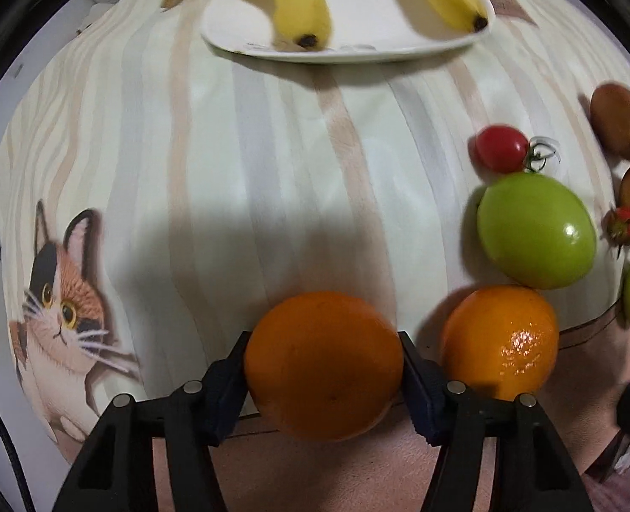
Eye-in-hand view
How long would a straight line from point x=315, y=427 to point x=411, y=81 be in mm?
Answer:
153 mm.
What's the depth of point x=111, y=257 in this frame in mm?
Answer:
94 mm.
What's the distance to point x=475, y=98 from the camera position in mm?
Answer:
102 mm.
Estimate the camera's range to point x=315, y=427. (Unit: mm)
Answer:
72 mm.
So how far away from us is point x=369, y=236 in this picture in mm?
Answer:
103 mm.
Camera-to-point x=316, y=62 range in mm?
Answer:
105 mm.
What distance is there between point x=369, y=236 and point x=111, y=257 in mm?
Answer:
117 mm.
